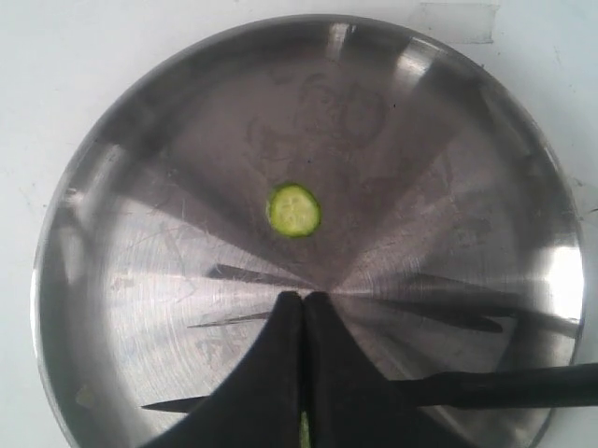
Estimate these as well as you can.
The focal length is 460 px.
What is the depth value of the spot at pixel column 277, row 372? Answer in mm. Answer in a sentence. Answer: The spot at pixel column 277, row 372 lies at roughly 79 millimeters from the camera.
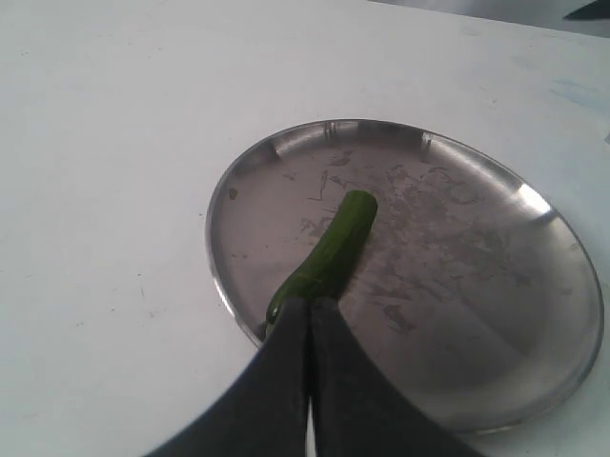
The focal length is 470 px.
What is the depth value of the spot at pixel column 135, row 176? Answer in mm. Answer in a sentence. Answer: The spot at pixel column 135, row 176 lies at roughly 328 millimeters from the camera.
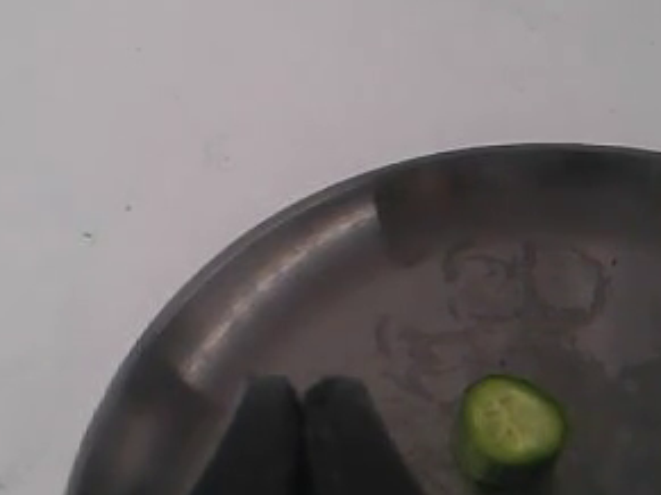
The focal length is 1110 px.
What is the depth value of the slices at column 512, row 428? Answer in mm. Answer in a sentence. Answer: The slices at column 512, row 428 lies at roughly 268 millimeters from the camera.
